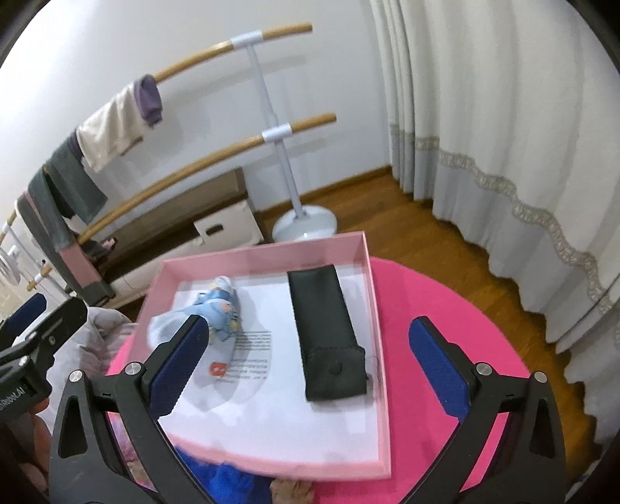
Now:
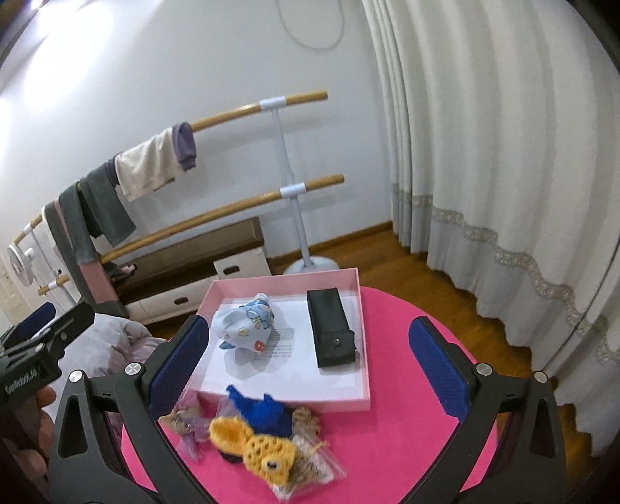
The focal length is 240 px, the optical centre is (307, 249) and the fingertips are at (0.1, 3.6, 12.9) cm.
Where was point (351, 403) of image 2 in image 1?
[361, 468]
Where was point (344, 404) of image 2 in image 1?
[351, 470]
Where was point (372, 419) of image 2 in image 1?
[390, 484]
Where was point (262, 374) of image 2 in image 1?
[228, 404]
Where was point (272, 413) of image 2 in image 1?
[238, 490]
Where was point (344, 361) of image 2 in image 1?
[349, 394]
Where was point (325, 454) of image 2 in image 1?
out of view
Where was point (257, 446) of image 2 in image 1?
out of view
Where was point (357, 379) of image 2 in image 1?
[369, 420]
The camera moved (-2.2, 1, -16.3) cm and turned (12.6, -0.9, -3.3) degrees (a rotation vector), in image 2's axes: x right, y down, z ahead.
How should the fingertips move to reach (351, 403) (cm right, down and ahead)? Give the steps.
Same point in image 1: (361, 468)
Lens distortion: too large to triangulate
Estimated depth ≈ 24.0 cm
Right of the camera ≈ 5.2 cm
Down from the camera ≈ 18.3 cm
From the fingertips = (right, down, depth) − fingertips = (5.2, 18.3, 24.0) − (0.1, 3.6, 12.9) = (5.1, 14.7, 11.1) cm
Is that point where the fingertips would close? no
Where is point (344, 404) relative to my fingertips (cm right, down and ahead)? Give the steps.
Same point in image 1: (351, 470)
Lens distortion: too large to triangulate
Estimated depth ≈ 24.2 cm
Right of the camera ≈ 4.5 cm
Down from the camera ≈ 18.6 cm
From the fingertips = (right, down, depth) − fingertips = (4.5, 18.6, 24.2) − (0.1, 3.6, 12.9) = (4.4, 15.0, 11.3) cm
Is that point where the fingertips would close? no
